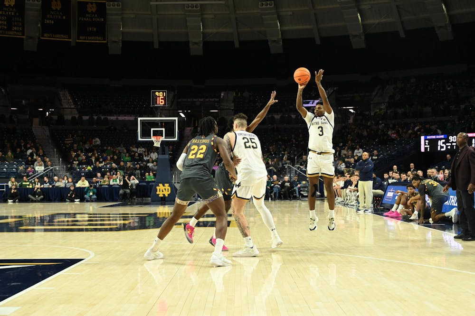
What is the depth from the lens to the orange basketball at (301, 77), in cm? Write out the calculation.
Edge pixels: (301, 67), (301, 85)
Real size across the view ≈ 31.8 cm
Size in pixels = 85 − 67 = 18 px
Focal length ≈ 460 px
Distance from the camera = focal length × real size ÷ size in pixels = 460 × 31.8 ÷ 18 = 812.7 cm
